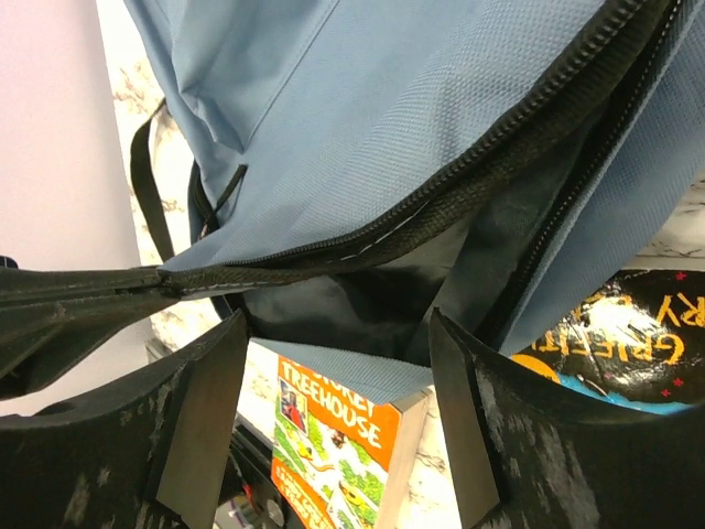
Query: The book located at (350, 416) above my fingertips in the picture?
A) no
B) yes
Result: A
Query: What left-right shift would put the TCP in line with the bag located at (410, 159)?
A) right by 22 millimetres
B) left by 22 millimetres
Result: A
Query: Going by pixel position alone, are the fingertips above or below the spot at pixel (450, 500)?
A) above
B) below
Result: A
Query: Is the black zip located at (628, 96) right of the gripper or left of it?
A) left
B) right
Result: B
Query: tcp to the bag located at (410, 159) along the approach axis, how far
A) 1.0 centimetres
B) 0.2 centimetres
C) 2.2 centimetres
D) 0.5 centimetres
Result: C
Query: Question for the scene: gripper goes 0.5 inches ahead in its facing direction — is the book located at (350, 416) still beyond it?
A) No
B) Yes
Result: B
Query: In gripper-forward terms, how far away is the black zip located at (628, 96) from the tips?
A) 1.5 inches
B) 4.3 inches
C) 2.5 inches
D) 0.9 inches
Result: D
